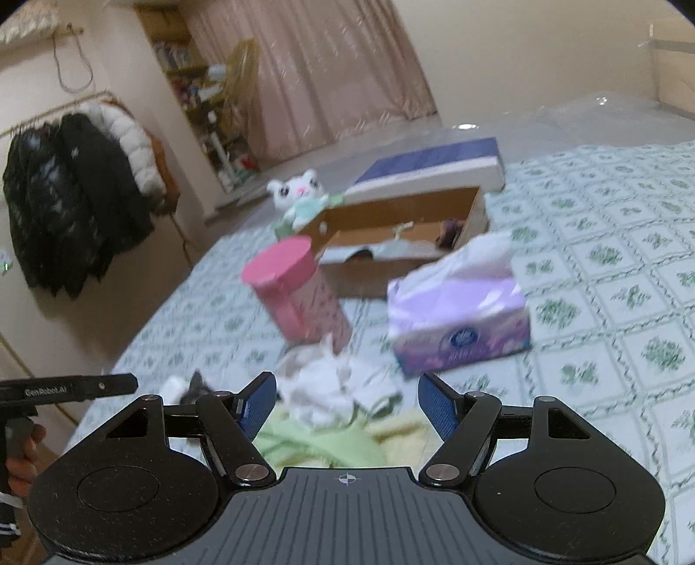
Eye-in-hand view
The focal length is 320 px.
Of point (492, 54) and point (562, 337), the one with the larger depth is point (492, 54).
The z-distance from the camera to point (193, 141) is 177cm.
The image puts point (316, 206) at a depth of 71cm.
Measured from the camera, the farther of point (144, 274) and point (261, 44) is point (261, 44).
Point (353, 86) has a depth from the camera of 185cm.
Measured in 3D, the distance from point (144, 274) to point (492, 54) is 198cm.
